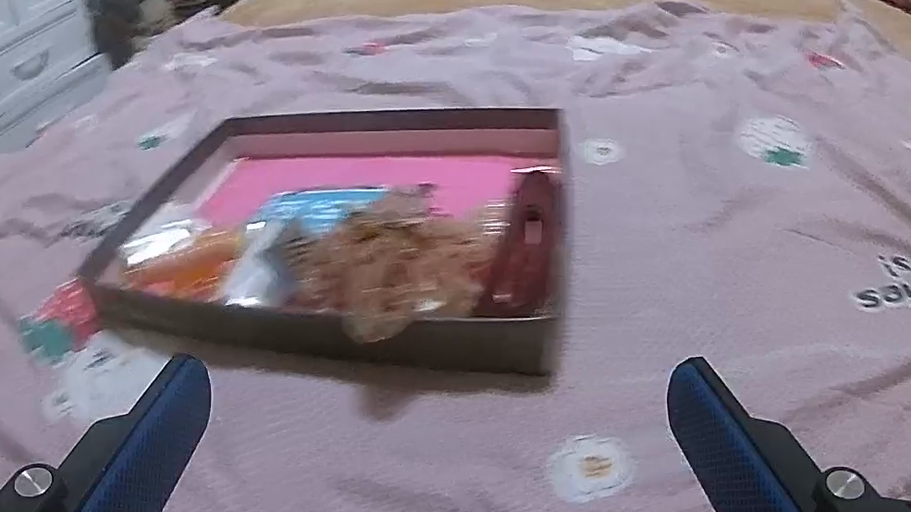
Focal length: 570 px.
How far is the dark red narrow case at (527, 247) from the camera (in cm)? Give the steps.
Real size ≈ 3.3 cm
Edge pixels: (498, 238), (556, 256)
Apparent size = sqrt((556 - 498)^2 + (256 - 238)^2) = 61 px
Distance from the camera = focal length * real size / apparent size = 570 * 3.3 / 61 = 30.8 cm
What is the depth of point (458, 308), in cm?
28.8
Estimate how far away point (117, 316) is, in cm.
32.1
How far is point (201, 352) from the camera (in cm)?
30.0
